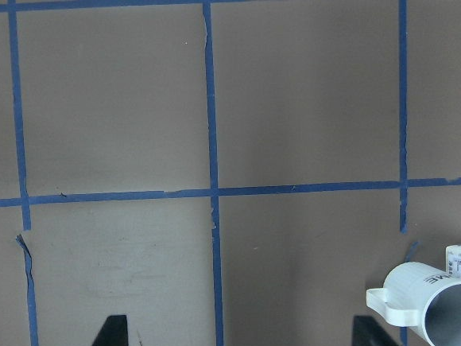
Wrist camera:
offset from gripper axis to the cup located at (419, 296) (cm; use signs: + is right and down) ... 21.4, 8.2
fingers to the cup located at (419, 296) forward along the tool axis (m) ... 0.232
